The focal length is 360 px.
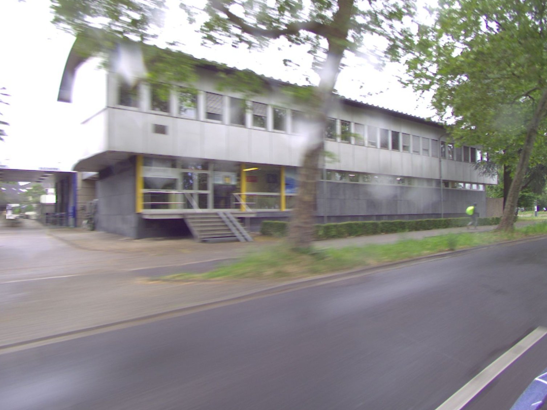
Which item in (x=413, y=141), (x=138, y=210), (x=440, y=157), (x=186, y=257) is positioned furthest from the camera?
(x=440, y=157)

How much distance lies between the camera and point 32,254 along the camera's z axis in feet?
39.3

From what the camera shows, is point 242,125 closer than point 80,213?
Yes

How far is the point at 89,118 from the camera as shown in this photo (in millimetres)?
17125

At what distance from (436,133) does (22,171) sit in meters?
35.0

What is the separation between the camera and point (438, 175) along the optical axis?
1295 inches

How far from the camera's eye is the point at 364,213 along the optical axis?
2727cm

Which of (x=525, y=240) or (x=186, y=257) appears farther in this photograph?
(x=525, y=240)

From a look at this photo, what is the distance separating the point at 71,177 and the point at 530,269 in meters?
32.5

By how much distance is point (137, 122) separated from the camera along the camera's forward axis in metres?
16.4

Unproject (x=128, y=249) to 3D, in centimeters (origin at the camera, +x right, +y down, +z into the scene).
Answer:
(-523, 156, 1280)

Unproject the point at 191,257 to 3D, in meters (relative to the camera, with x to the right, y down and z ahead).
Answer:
(-2.46, 1.53, 10.75)

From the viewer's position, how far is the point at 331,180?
82.4ft

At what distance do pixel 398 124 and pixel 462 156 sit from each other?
10.7 meters

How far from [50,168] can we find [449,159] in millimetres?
34311

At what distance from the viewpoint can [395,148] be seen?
2899 cm

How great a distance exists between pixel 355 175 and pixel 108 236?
1930 cm

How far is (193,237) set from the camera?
17.5 m

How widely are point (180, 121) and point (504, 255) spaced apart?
564 inches

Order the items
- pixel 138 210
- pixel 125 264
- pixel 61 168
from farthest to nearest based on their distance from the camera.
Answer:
pixel 61 168
pixel 138 210
pixel 125 264

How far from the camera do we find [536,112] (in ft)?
61.0

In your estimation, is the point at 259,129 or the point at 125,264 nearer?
the point at 125,264

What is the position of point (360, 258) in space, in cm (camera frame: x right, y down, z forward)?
(211, 126, 893)
